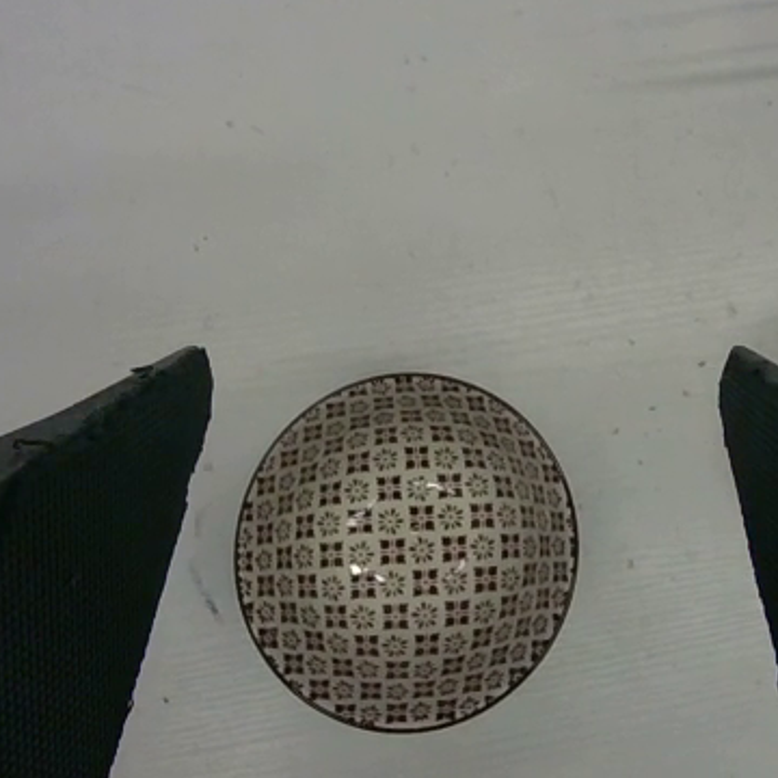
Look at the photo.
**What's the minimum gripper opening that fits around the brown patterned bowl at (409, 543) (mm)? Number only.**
115

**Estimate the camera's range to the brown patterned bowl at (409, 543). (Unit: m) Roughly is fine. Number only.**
0.33

